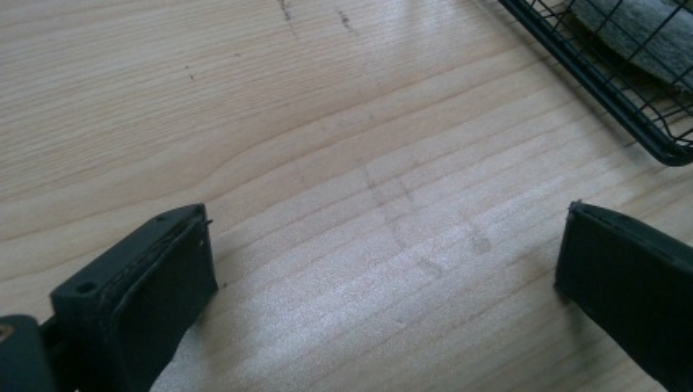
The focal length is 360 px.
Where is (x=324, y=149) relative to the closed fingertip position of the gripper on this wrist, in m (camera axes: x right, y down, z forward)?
(-0.017, -0.023, 0.002)

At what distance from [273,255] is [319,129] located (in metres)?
0.04

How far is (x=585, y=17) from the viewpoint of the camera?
12.4 cm

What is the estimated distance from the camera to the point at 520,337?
0.09 meters

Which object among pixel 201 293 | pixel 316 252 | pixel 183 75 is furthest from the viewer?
pixel 183 75

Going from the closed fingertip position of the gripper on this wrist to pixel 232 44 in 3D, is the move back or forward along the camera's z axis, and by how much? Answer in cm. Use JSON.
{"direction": "forward", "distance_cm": 2.4}

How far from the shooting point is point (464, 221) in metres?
0.10

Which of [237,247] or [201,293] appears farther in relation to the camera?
[237,247]

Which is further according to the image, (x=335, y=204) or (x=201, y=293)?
(x=335, y=204)

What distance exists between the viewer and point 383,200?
108 mm

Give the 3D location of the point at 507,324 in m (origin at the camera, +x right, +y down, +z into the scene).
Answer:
(0.042, 0.033, 0.091)

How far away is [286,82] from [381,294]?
0.268 feet

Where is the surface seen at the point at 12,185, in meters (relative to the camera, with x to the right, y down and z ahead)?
(-0.103, -0.003, 0.109)

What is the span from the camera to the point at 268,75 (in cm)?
13.0

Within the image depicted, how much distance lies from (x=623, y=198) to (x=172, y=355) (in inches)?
5.07

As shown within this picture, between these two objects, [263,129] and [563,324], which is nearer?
[563,324]

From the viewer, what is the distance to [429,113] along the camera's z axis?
0.12 meters

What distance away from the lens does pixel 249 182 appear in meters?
0.11

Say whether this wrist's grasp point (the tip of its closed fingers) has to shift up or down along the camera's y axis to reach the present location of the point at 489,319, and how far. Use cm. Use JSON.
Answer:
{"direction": "down", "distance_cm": 2.5}

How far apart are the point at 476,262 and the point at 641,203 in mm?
56

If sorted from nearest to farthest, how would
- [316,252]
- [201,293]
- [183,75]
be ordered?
[201,293]
[316,252]
[183,75]

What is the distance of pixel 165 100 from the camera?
125 millimetres

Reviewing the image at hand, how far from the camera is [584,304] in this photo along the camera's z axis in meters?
0.08

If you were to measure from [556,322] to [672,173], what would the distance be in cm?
6.5

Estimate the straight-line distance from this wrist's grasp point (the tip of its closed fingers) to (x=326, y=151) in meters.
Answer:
0.03

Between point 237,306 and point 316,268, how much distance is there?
2.3cm

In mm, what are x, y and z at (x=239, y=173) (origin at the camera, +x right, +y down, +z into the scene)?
(-34, -7, 112)
